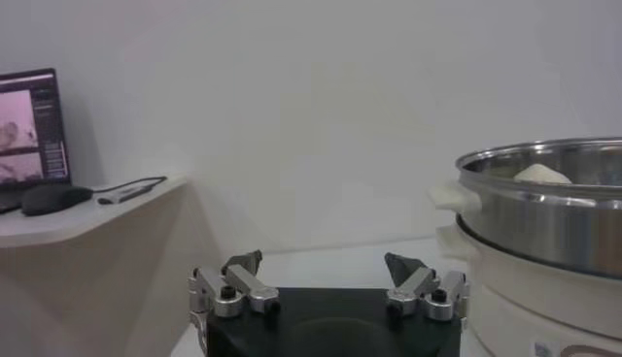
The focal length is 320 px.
So how far away from us is the point at column 334, row 129 in this picture? (in inches) Tell me briefly.

That's 27.1 in.

I want to know how far the point at column 68, row 86 is from the point at column 334, row 129. (in inches) Tell me briefly.

Looks like 24.1 in.

Estimate depth: the point at column 154, row 244. (in inches) Tell me briefly.

Close to 30.4 in.

The point at column 115, row 289 or the point at column 281, row 263, farther from camera? Tell me briefly.

The point at column 115, row 289, by depth.

